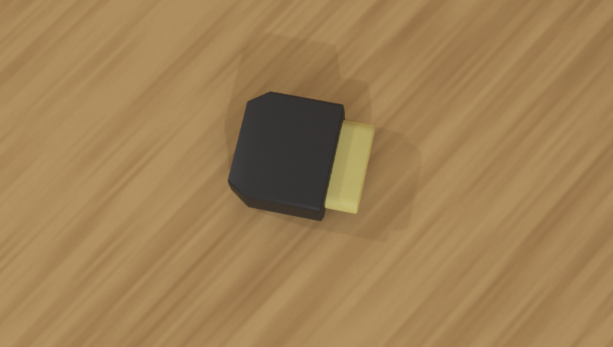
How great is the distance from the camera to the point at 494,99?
321 millimetres

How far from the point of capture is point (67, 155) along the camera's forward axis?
323 mm

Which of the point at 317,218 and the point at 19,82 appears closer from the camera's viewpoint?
the point at 317,218

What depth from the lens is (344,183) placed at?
1.002 ft

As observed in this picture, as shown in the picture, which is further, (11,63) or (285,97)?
(11,63)

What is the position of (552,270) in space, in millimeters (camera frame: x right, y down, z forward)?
(70, 27, 304)

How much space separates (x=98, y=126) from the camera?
325 millimetres

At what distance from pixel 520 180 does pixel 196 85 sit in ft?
0.332

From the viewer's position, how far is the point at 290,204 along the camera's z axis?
0.990 ft

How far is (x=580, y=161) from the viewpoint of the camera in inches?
12.34

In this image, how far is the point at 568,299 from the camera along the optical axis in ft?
0.988

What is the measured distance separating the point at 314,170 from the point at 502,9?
0.265 feet

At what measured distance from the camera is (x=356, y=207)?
0.998 feet

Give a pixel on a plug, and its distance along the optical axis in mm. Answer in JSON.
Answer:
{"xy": [299, 157], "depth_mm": 306}

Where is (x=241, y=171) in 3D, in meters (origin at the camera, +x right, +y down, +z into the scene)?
(-0.018, -0.001, 0.306)
